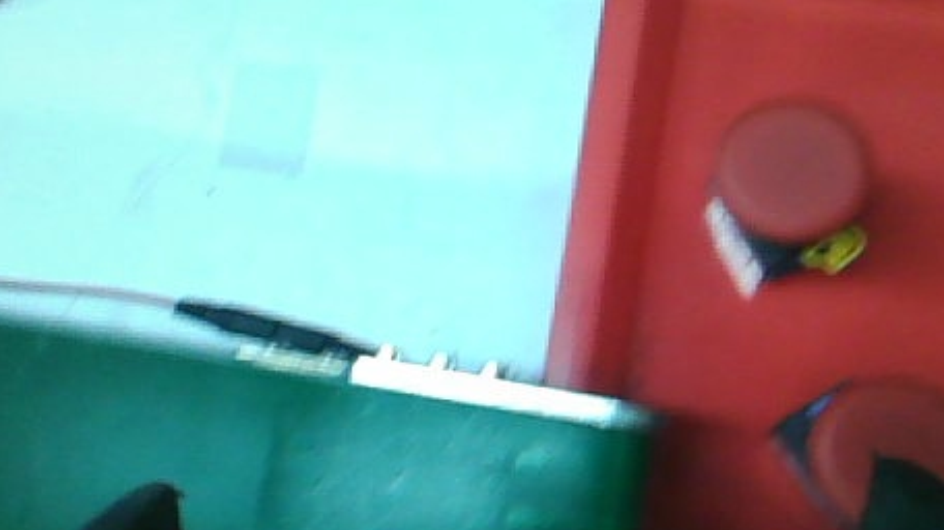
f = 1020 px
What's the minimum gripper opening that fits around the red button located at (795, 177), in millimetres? That'd be about 35 mm.
